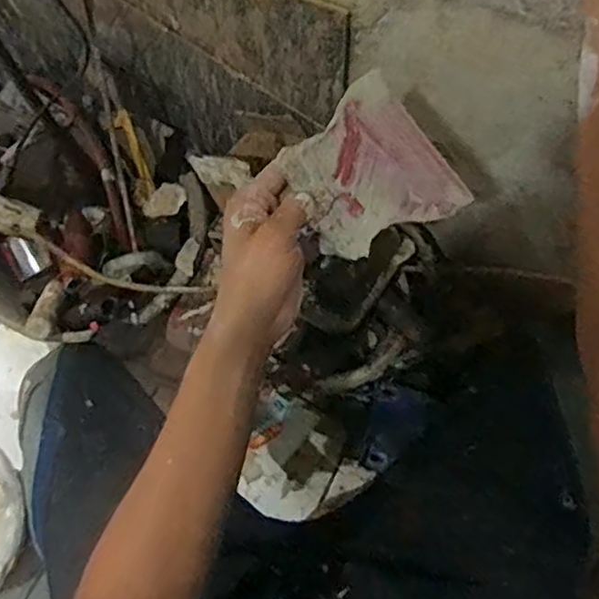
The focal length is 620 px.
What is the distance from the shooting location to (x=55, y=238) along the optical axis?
2.976 ft

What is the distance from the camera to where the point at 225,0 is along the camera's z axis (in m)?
0.621

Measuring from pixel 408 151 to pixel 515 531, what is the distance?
368 mm

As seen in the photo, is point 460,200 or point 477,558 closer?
point 460,200

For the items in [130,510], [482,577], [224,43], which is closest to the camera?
[130,510]

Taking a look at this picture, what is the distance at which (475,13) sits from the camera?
20.41 inches

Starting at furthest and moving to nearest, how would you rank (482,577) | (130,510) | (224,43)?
(224,43) → (482,577) → (130,510)

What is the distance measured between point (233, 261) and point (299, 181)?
81 mm

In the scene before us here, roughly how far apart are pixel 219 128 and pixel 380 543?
54.4 cm

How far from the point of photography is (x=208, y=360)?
44.7cm

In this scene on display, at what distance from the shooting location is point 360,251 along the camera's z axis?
46.0cm

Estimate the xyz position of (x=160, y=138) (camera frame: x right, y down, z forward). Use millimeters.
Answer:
(-203, -236, 881)

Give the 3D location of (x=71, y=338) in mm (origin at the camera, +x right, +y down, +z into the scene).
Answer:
(-281, 44, 774)

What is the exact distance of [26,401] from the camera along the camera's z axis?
74.2 centimetres

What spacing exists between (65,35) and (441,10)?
0.533m

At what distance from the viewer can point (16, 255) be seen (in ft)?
2.695

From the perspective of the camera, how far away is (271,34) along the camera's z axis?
63.4 cm

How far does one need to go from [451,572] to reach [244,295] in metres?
0.349

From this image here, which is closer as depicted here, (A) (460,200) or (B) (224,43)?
(A) (460,200)

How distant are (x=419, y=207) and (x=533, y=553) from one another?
1.107 ft

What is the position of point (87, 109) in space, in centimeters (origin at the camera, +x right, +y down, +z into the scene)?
(-30.7, -27.6, 86.7)

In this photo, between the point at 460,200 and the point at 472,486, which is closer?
the point at 460,200

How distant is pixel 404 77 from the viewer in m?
0.623
